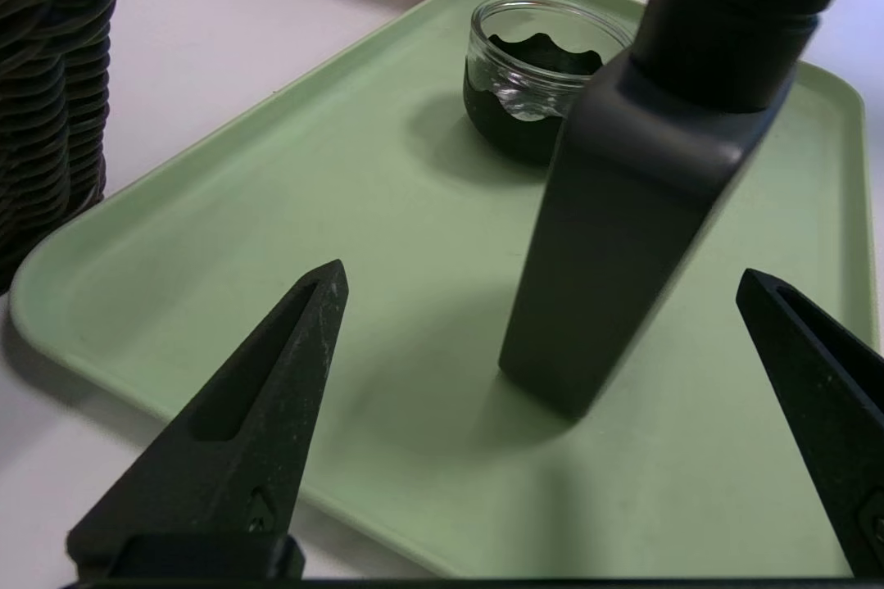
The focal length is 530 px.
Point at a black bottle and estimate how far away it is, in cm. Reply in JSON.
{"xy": [675, 111], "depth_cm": 10.1}
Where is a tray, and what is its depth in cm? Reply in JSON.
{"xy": [351, 174], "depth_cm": 23.1}
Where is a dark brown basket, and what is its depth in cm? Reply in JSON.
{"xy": [41, 34], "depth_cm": 12.0}
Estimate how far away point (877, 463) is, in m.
0.076
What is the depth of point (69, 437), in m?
0.145
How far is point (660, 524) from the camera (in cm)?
15.5
